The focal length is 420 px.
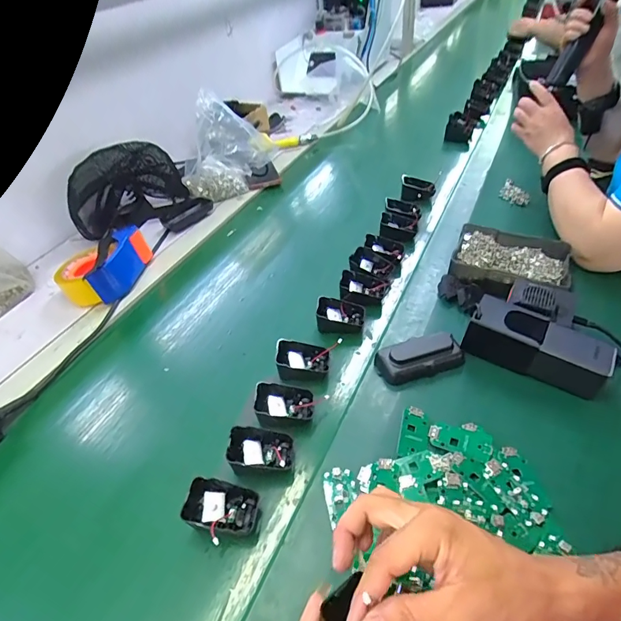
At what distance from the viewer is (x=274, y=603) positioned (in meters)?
0.355

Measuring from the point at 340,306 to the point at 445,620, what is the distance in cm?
40.5

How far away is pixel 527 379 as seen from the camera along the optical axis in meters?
0.515

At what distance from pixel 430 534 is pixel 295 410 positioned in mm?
247

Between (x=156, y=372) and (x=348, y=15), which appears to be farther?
(x=348, y=15)

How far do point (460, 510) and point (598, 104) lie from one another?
78.4cm

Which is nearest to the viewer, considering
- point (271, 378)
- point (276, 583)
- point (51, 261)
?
point (276, 583)

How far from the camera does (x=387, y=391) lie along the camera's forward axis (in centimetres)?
50.6

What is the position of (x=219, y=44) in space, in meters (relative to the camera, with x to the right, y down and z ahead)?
(-0.264, -0.773, 1.210)

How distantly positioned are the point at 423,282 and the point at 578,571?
1.470ft

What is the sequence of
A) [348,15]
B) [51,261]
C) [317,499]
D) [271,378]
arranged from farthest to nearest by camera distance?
[348,15], [51,261], [271,378], [317,499]

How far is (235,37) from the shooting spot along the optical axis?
119.3 cm

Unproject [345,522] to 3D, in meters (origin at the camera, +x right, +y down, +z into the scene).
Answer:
(0.024, 0.148, 0.291)

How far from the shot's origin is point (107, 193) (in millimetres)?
878

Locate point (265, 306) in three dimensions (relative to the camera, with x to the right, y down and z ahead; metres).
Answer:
(-0.072, -0.007, 0.660)

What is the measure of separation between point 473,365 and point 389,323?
0.127 m

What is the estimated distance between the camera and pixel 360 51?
4.257 ft

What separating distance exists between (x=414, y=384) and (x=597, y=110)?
0.675m

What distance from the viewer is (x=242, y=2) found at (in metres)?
1.118

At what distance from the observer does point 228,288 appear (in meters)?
0.702

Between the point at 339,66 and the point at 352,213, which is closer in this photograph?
the point at 352,213

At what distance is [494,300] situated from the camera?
526mm

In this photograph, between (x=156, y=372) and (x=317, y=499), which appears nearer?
(x=317, y=499)
